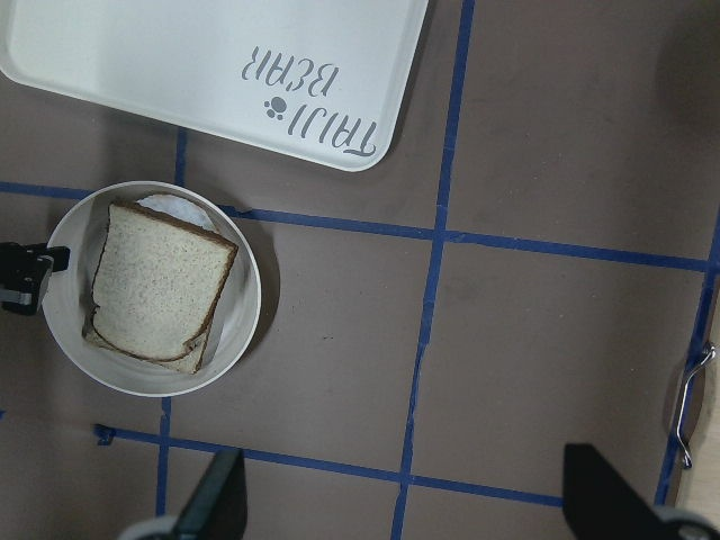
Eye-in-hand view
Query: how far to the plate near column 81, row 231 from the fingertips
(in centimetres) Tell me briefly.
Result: The distance from the fingertips to the plate near column 81, row 231 is 43.2 cm.
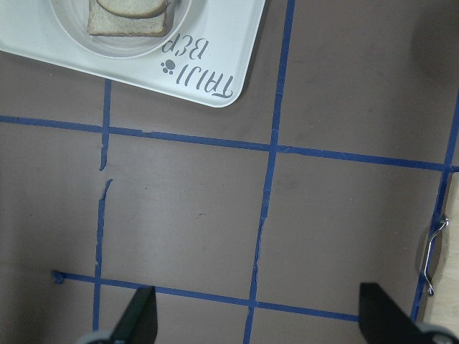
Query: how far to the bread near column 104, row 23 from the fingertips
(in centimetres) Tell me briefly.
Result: The distance from the fingertips to the bread near column 104, row 23 is 42.8 cm.
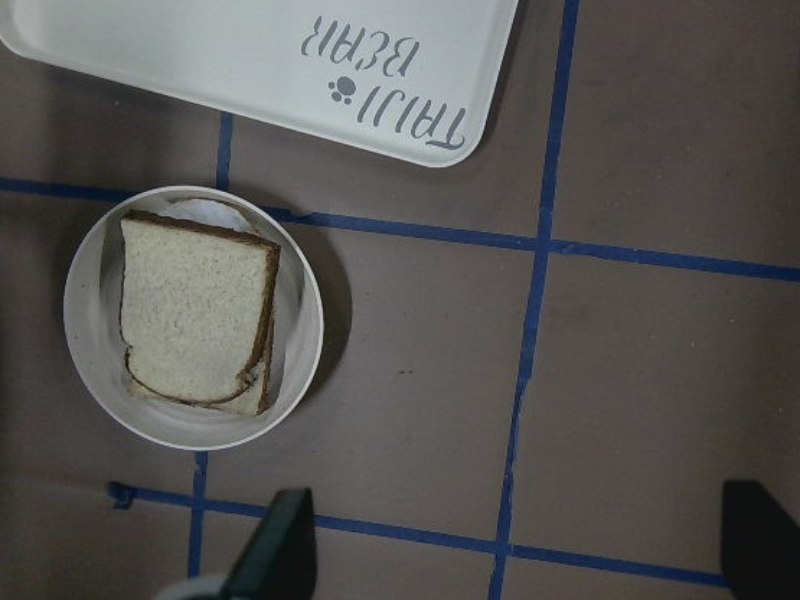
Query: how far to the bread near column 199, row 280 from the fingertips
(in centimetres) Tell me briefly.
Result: The distance from the fingertips to the bread near column 199, row 280 is 37.5 cm.
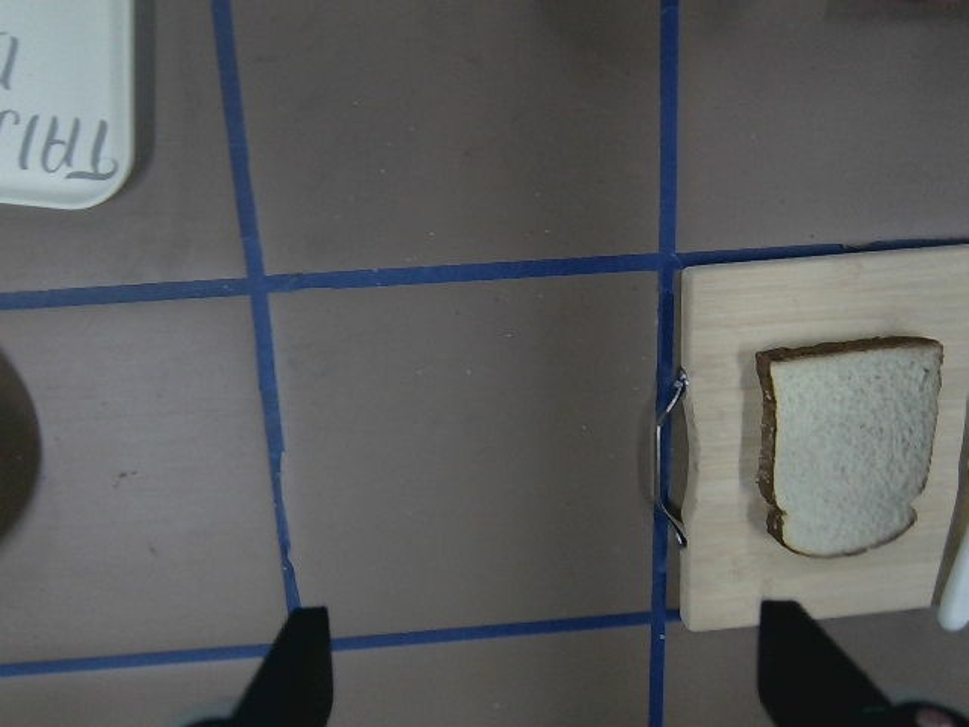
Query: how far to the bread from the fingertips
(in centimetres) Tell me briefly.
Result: The distance from the fingertips to the bread is 32.5 cm.
